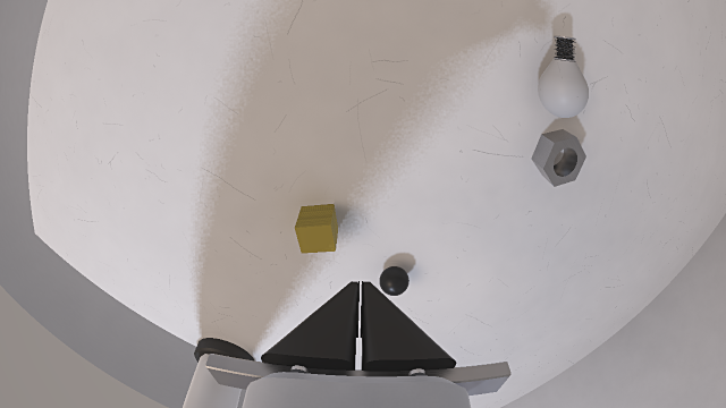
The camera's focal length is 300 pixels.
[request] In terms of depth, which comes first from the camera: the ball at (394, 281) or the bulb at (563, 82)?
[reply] bulb
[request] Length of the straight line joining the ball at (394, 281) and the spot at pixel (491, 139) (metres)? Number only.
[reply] 0.141
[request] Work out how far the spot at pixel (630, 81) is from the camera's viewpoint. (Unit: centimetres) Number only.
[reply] 17.5
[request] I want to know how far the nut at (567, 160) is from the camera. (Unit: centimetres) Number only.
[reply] 20.8
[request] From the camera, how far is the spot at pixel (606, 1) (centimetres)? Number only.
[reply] 14.4
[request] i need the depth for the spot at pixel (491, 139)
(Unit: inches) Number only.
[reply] 8.3
